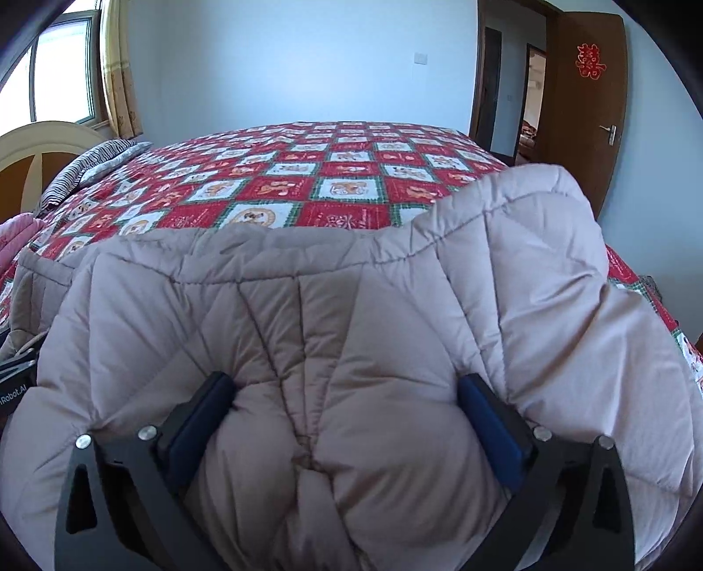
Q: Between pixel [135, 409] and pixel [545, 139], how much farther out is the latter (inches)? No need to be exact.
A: 57
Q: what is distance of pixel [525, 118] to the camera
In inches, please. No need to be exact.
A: 98
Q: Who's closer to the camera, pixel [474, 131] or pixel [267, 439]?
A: pixel [267, 439]
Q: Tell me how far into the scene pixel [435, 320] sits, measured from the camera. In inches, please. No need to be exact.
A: 4
